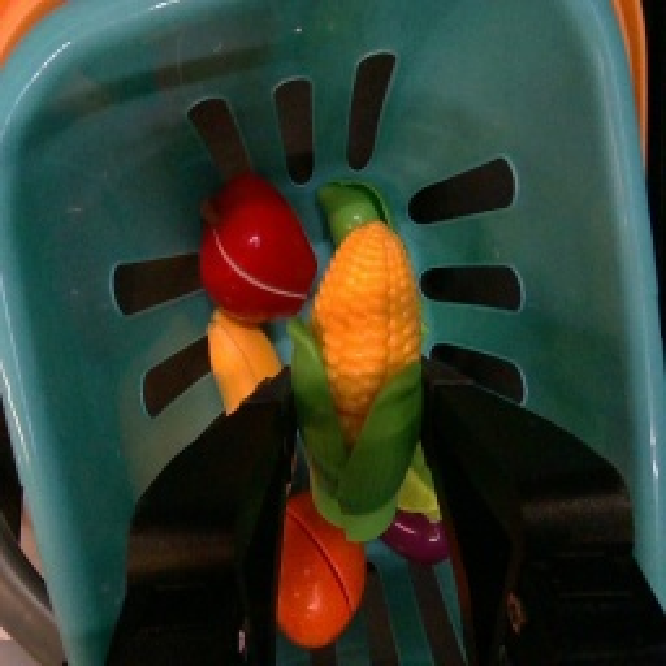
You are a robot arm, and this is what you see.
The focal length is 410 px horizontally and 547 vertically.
Question: Determine the distance from the point at (409,206) to the point at (630,433). Measure in centimeters.
Answer: About 13 cm apart.

Question: Check the photo: how much farther is the point at (524,274) than the point at (643,443) in centimeters?
Answer: Something like 4 cm.

Question: I'm checking: the point at (630,433) further than 22 cm from the camera? Yes or no?
Answer: No.

Question: Say how much deeper the point at (409,206) sits than the point at (500,84). Measure in centimeters.
Answer: 8 cm more distance.

Question: Depth to the point at (519,646), please. Measure in centimeters.
Answer: Looks like 8 cm.

